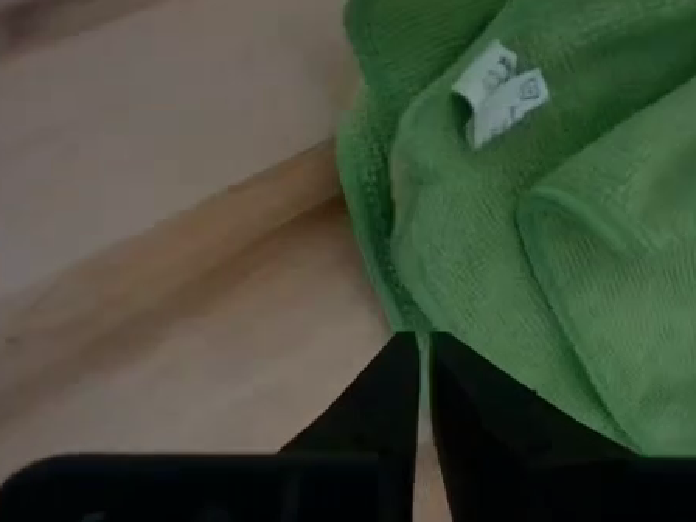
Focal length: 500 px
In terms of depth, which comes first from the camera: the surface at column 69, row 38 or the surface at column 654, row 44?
The surface at column 69, row 38
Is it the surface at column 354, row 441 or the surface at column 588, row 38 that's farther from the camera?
The surface at column 588, row 38
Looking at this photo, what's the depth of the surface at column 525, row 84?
13 cm
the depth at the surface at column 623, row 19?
13 cm
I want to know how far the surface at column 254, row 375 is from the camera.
14 cm
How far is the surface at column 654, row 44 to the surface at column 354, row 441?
14 cm
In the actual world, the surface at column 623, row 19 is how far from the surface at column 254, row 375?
14 cm
